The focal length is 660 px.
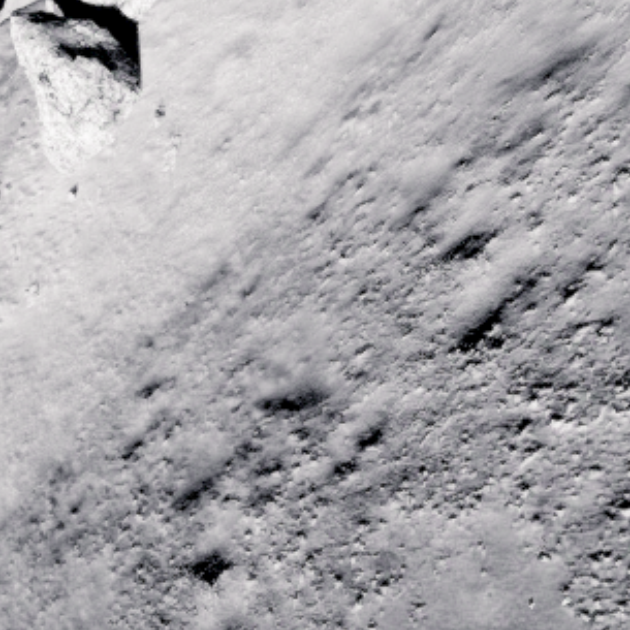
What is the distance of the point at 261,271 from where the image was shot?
9.61 m

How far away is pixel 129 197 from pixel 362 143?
6.77 metres

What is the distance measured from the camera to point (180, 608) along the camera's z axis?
21.8 feet

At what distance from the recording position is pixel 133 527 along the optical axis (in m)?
8.27

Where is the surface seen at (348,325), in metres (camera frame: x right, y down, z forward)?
(0.38, 0.15, 7.25)

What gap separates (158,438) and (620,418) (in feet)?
21.6

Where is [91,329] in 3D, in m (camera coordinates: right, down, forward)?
(-4.17, 0.37, 12.95)

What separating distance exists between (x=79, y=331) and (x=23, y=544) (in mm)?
4358

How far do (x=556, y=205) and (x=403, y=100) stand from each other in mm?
3736

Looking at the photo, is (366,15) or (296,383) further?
(366,15)

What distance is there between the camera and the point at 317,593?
5319mm

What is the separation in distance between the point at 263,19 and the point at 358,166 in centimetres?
583

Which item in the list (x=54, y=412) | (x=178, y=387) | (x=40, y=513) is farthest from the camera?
(x=54, y=412)

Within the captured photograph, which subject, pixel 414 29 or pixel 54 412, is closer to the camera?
pixel 414 29

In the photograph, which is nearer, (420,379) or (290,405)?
(420,379)

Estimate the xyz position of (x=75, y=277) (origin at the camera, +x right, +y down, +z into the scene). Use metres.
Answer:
(-4.94, -0.66, 14.51)

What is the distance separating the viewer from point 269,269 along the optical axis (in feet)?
31.0

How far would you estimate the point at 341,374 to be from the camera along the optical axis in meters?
6.82

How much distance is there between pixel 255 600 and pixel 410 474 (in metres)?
1.97

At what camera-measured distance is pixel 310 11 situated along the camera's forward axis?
12312 millimetres

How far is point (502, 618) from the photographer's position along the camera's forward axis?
3891 mm

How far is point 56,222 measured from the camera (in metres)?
15.9

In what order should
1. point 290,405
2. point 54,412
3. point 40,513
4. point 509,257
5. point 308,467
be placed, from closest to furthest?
point 509,257 < point 308,467 < point 290,405 < point 40,513 < point 54,412
